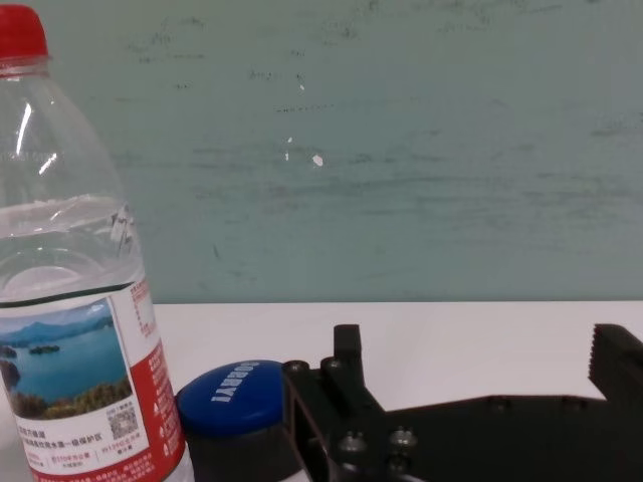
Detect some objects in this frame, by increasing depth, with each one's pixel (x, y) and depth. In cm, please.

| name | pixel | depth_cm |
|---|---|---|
| clear plastic water bottle | [86, 384] | 22.8 |
| blue and black button | [231, 414] | 29.9 |

